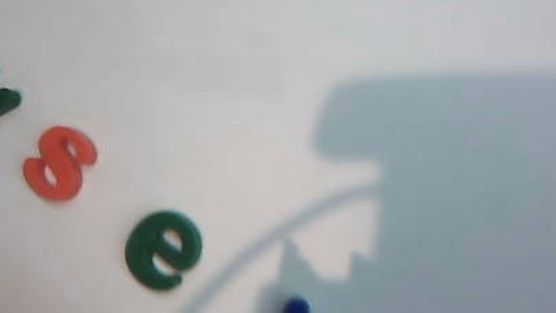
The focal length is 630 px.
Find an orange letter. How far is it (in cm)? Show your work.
Pixel: (54, 141)
Endpoints: (40, 196), (77, 131)
Size in pixels = √((77 - 40)² + (196 - 131)²) = 75 px
Real size ≈ 2.5 cm
Distance = focal length × real size / size in pixels = 630 × 2.5 / 75 = 21.0 cm
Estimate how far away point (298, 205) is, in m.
0.195
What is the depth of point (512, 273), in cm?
18.1
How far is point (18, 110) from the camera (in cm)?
21.7
